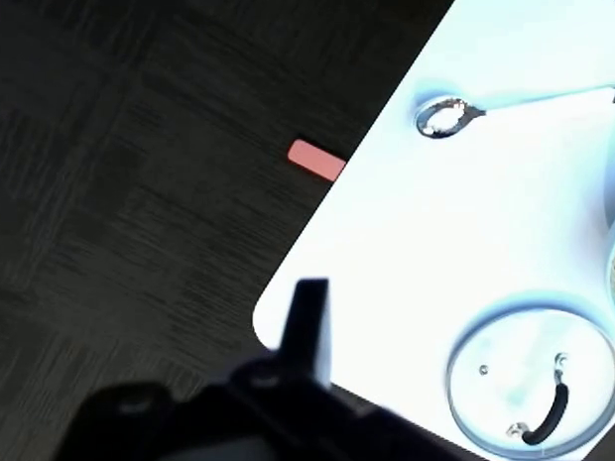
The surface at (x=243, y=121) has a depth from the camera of 1.25 m.
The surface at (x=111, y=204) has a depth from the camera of 1.31 m.
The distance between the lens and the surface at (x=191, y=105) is 1.24 m.
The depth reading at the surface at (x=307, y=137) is 1.25 m.
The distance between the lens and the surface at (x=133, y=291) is 1.36 m.
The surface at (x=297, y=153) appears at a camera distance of 1.26 m.
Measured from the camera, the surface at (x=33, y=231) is 1.33 m away.
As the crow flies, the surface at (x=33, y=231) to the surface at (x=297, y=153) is 0.48 m.
